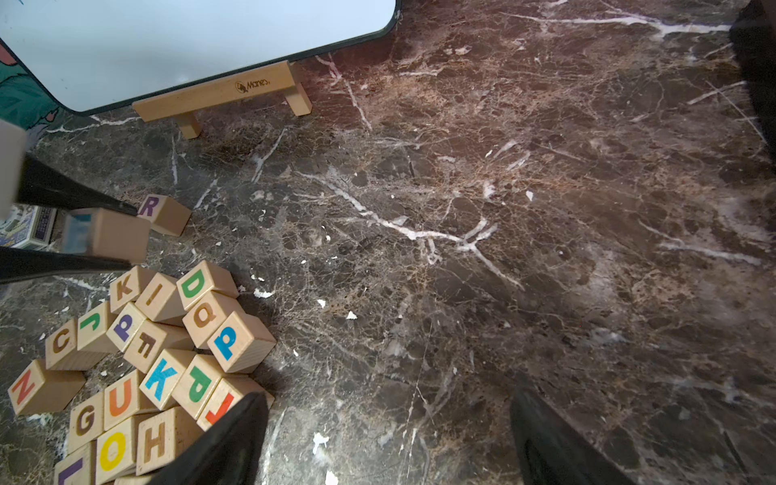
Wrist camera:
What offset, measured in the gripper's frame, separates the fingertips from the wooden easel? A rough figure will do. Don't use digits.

Eleven centimetres left / eleven centimetres up / twenty-four centimetres forward.

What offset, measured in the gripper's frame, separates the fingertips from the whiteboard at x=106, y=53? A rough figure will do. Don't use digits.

Twenty-nine centimetres left / thirteen centimetres up / twenty-seven centimetres forward.

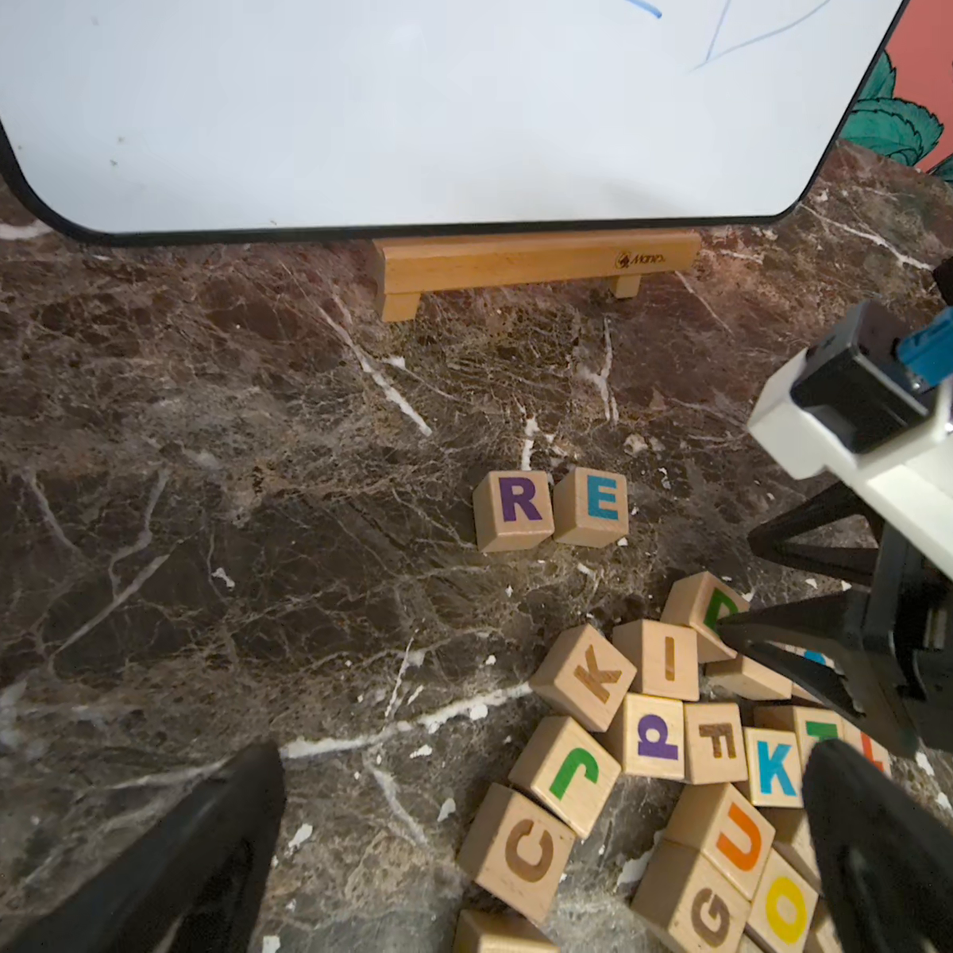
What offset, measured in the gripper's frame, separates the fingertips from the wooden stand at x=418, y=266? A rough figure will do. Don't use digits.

Five centimetres left / five centimetres up / nineteen centimetres forward.

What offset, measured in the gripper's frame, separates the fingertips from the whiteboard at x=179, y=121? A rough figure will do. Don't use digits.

Twelve centimetres left / ten centimetres up / fifteen centimetres forward.

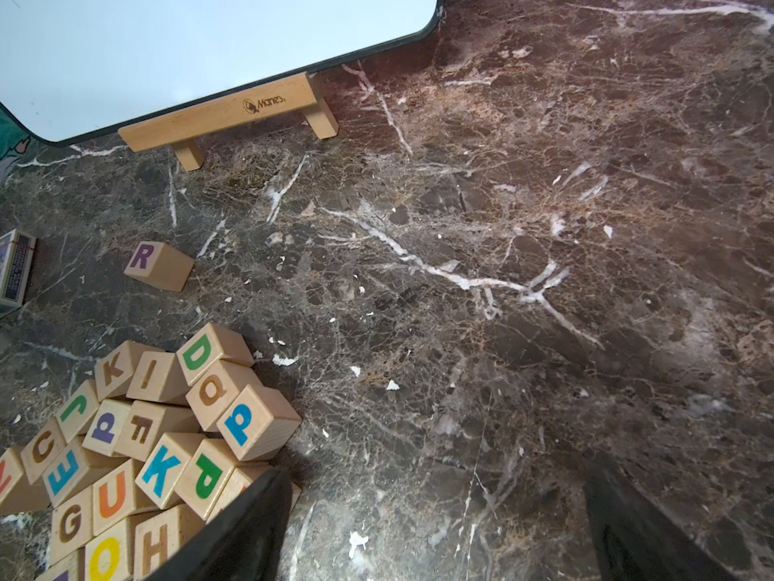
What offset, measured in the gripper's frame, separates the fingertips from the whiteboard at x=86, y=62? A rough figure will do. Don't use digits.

Twenty-nine centimetres left / thirteen centimetres up / twenty-six centimetres forward.

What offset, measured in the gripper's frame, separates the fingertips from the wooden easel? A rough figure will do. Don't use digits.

Eleven centimetres left / ten centimetres up / twenty-three centimetres forward.

